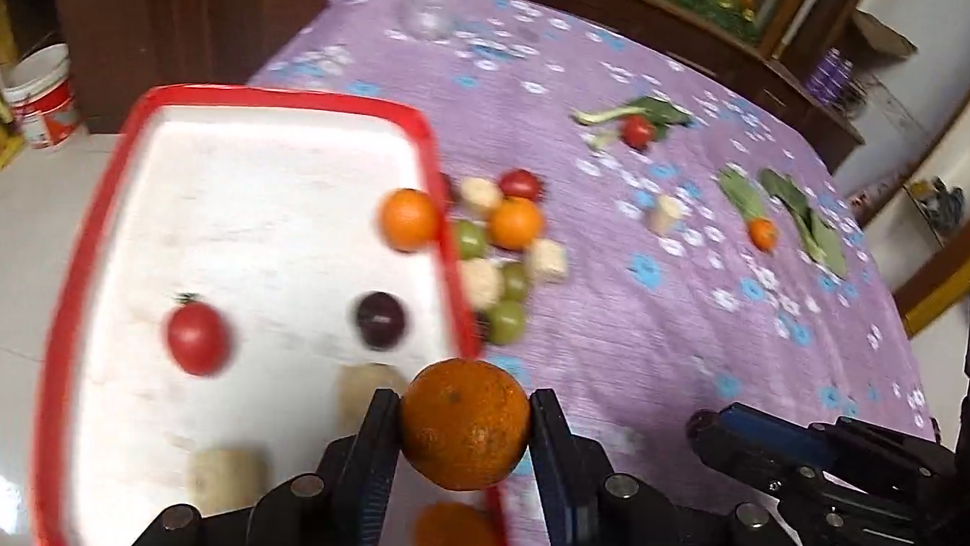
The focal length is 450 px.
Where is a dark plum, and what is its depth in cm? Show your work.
Position in the image: (381, 319)
Endpoints: (367, 294), (394, 347)
Size in the image = sqrt((394 - 367)**2 + (347 - 294)**2) = 59 px
Physical size ~ 2.9 cm
Depth = focal length * physical size / size in the image = 450 * 2.9 / 59 = 22.1 cm
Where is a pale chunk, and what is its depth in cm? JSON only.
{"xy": [664, 212], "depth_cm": 32.7}
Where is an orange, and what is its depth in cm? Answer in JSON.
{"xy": [455, 539], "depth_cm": 15.4}
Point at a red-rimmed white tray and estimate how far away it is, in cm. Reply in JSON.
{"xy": [88, 277], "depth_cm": 17.1}
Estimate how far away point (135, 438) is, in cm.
15.5
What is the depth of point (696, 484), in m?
0.224
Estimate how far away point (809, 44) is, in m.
1.118
